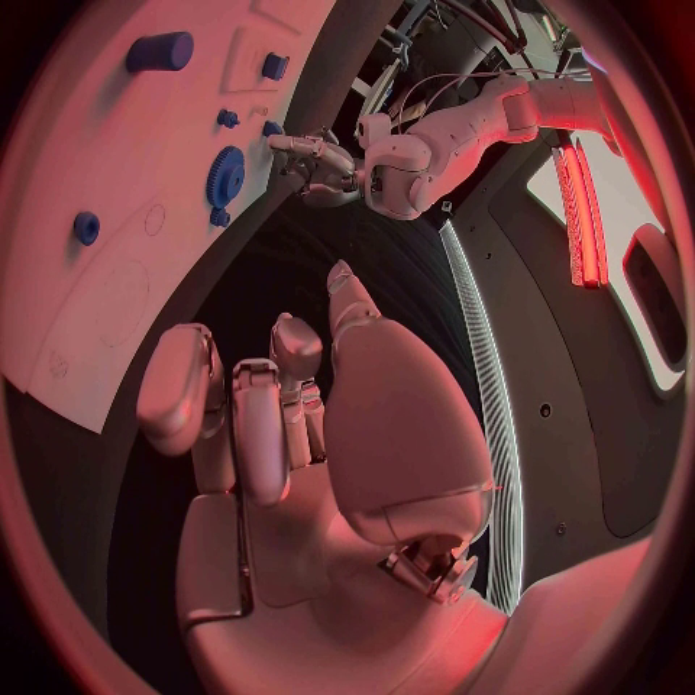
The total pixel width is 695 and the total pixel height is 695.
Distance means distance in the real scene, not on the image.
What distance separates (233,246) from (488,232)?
2.58m

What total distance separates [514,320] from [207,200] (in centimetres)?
190.3

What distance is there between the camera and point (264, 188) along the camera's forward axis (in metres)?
0.31

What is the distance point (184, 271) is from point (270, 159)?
21.1 cm

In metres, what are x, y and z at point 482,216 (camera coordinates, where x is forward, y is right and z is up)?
(1.920, 1.809, 1.353)

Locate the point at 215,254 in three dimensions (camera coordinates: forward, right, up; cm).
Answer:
(26.6, -20.9, 12.2)

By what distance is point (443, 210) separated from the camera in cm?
236.8

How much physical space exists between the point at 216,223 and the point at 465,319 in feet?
6.68

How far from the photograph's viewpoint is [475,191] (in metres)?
2.18

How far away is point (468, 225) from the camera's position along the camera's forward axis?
211.5 centimetres

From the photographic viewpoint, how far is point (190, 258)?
18.6 centimetres

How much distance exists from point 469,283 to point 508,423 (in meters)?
1.27

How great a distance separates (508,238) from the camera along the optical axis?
149.0cm

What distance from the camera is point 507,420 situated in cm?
102.1

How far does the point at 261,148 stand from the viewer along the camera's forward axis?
215 millimetres

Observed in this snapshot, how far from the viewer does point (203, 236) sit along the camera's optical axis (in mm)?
194

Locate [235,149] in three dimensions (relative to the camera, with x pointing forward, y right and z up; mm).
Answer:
(150, -116, 171)
